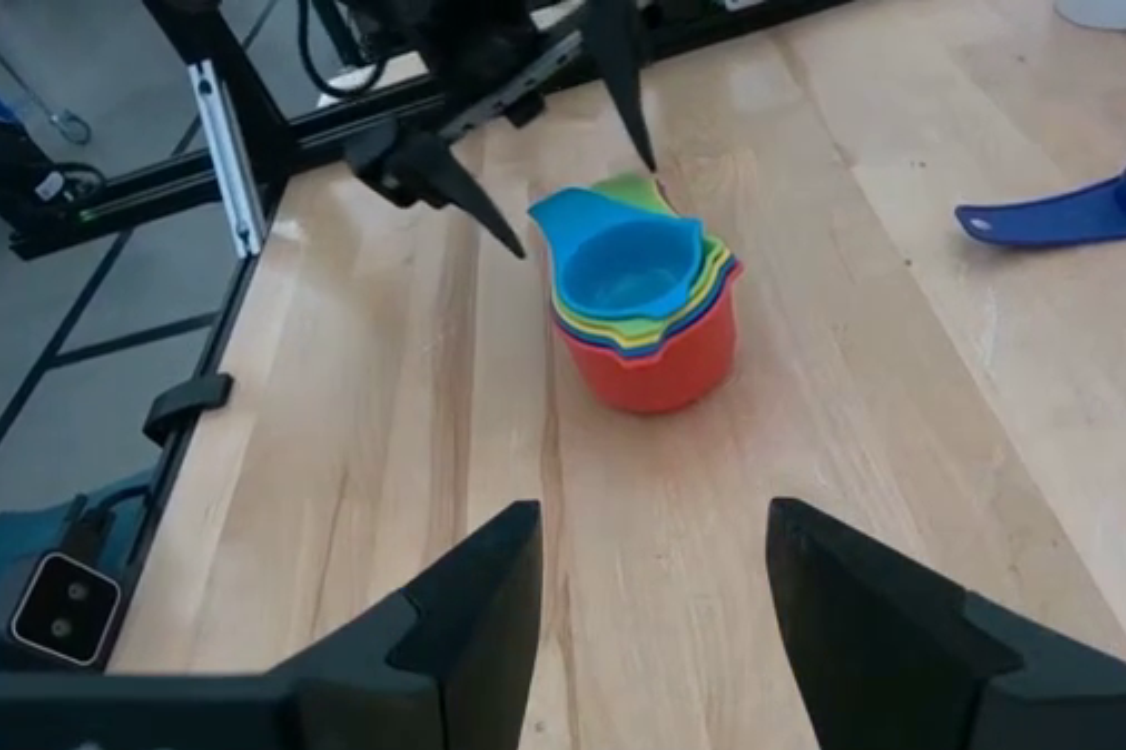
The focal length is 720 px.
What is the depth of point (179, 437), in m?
0.439
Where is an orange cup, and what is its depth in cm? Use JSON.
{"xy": [650, 386], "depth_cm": 31.6}
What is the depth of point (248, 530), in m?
0.373
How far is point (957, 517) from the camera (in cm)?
27.1
